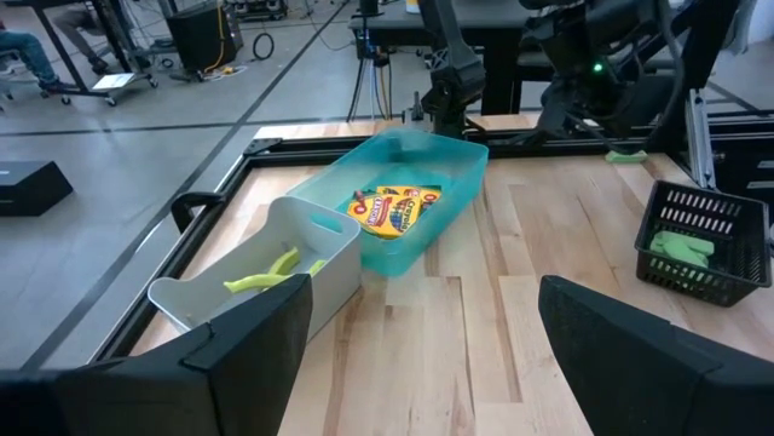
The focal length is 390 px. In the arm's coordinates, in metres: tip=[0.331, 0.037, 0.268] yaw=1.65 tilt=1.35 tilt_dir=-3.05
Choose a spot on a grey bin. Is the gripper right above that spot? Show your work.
Grey bin: at (305, 225)
Going straight down, the gripper lands: below the picture
Gap right in the picture ≈ -0.135 m
Gap up in the picture ≈ 0.338 m
Picture right, in the arm's axes = (cos(yaw), sin(yaw)) = (cos(1.65), sin(1.65)) = (-0.079, 0.997)
Picture up, in the arm's axes = (-sin(yaw), cos(yaw)) = (-0.997, -0.079)
Move = gap right × picture right + gap up × picture up = -0.135 × (-0.079, 0.997) + 0.338 × (-0.997, -0.079) = (-0.326, -0.161) m
New position = tip + move = (0.331, 0.037) + (-0.326, -0.161) = (0.005, -0.124) m
Distance to move = √((-0.326)² + (-0.161)²) = 0.364 m
Lined up (within 0.02 m)? 0.364 ≥ 0.02, so no
